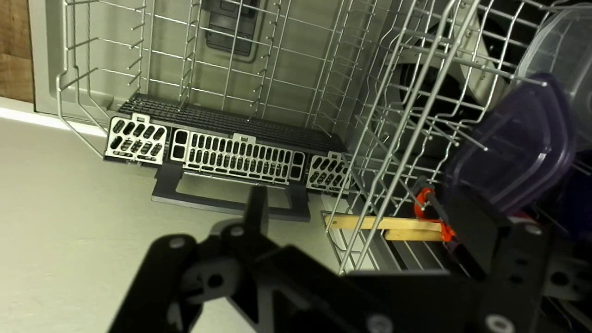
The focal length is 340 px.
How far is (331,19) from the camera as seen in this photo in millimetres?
757

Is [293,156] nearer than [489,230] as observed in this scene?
No

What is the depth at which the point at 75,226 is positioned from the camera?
1.923 ft

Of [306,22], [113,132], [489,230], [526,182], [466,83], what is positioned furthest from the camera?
[306,22]

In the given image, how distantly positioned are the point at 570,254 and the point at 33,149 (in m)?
0.915

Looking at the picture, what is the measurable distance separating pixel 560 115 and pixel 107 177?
77.2 centimetres

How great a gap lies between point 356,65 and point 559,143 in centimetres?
55.3

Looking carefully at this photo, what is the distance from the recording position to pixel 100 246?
1.849ft

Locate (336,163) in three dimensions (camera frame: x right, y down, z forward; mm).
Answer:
(77, -7, 687)

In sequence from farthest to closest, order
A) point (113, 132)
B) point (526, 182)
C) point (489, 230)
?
1. point (113, 132)
2. point (526, 182)
3. point (489, 230)

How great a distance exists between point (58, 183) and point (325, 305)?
0.760 m

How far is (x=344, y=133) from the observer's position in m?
0.858

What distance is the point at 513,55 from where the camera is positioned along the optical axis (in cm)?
44.8

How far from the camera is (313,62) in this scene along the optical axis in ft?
2.598

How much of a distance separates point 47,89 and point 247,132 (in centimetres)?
43.4

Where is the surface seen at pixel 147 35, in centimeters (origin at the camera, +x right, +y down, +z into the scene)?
(-31.3, -27.5, 70.8)

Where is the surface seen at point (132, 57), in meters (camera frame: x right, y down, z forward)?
(-0.353, -0.234, 0.724)

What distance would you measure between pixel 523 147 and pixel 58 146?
0.884 meters

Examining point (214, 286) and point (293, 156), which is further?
point (293, 156)

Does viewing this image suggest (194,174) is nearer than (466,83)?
No

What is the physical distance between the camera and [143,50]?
0.722 m

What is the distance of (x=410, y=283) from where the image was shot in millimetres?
93

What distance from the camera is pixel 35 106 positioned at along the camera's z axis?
73.7 cm
